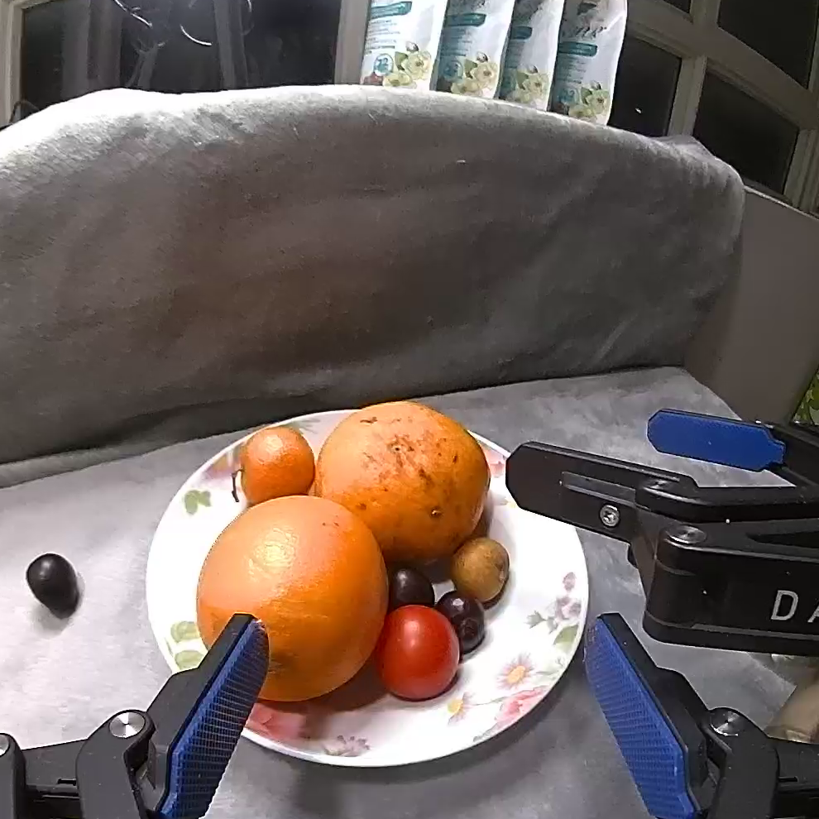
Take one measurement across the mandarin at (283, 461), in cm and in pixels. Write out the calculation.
Actual size: about 3.3 cm
Edges: (239, 472), (313, 454)
Size in pixels = sqrt((313 - 239)^2 + (472 - 454)^2) = 76 px
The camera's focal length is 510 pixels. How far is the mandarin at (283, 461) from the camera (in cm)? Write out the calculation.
Distance from the camera = focal length * actual size / size in pixels = 510 * 3.3 / 76 = 22.1 cm
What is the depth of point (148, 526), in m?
0.230
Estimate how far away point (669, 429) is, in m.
0.199
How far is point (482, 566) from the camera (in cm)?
20.5
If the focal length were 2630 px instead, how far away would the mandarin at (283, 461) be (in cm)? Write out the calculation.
Distance from the camera = focal length * actual size / size in pixels = 2630 * 3.3 / 76 = 114.2 cm
